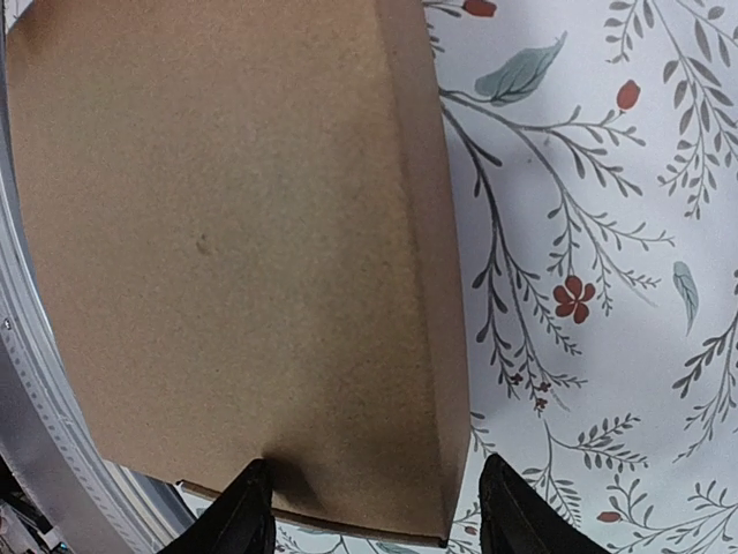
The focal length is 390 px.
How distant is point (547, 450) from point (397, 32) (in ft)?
0.448

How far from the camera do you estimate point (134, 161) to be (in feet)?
0.255

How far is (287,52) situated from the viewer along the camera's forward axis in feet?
0.199

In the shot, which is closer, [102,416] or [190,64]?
[190,64]

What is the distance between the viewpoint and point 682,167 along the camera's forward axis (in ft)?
0.284

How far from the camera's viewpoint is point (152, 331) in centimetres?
9.1

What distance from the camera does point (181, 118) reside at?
71 mm

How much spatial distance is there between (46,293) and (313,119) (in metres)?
0.119

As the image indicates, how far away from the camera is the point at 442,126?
4.07 inches

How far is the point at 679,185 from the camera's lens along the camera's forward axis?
0.088 meters

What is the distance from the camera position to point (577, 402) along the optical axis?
4.52 inches

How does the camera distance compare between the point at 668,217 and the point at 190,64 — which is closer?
the point at 190,64

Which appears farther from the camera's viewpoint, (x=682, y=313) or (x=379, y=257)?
(x=682, y=313)

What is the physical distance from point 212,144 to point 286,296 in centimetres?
3.3

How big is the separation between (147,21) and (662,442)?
0.668ft

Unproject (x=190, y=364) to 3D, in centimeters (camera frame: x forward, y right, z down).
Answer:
(8.9, -4.5, 2.2)

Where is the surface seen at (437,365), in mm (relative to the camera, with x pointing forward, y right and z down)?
(75, 13, 18)

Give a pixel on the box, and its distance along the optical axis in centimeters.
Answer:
(231,231), 7.4 centimeters
